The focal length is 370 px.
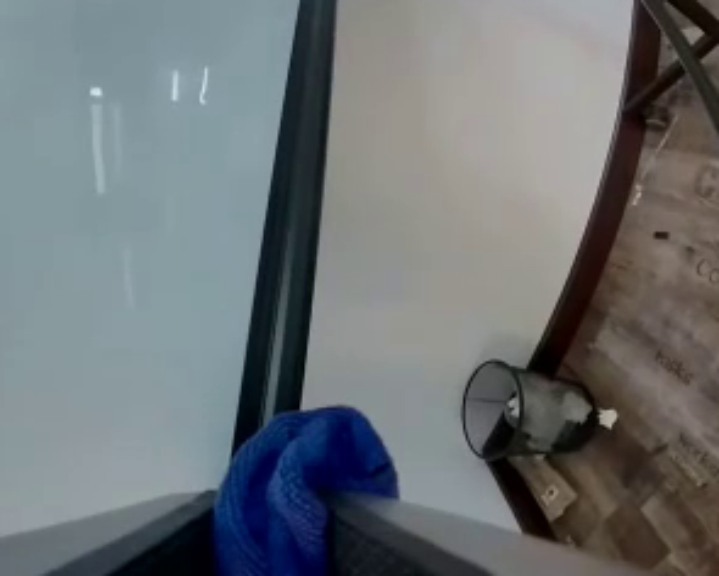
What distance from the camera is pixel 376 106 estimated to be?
678 millimetres

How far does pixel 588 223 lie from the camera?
85.7cm

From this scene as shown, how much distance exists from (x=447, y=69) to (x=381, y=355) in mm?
621

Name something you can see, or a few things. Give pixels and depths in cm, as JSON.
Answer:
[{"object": "black frame bar", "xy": [303, 103], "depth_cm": 15.2}, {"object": "blue cloth", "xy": [288, 574], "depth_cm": 8.1}]

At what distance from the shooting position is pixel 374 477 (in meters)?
0.108

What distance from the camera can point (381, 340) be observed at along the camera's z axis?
33.97 inches

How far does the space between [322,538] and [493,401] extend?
1009 millimetres

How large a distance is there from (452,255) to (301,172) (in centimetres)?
71.1

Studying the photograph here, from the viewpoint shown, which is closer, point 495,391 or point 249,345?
point 249,345

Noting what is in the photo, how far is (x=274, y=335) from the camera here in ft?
0.387

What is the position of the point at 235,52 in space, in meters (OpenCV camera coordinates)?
(-0.057, -0.121, 0.163)

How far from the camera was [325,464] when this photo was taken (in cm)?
9.9

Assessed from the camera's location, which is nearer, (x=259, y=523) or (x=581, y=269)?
(x=259, y=523)

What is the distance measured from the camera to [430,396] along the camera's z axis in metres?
0.954

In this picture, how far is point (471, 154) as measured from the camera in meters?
0.746

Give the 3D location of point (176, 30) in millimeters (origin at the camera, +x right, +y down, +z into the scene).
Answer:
(-89, -140, 158)

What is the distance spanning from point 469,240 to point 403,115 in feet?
0.961

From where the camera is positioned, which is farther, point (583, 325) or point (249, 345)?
point (583, 325)
